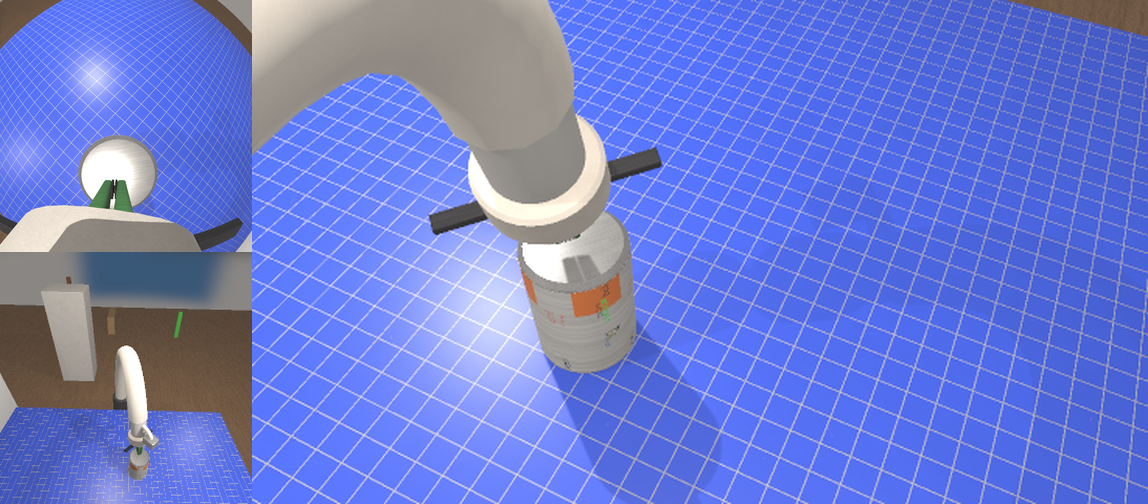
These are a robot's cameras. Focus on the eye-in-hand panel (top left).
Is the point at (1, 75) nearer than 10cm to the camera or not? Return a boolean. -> False
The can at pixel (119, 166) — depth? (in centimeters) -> ~11.2cm.
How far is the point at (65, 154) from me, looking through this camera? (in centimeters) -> ~21.1cm.
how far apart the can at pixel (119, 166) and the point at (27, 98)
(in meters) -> ~0.233m.
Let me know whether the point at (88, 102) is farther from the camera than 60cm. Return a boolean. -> False
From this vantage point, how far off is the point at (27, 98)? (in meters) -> ~0.212m.
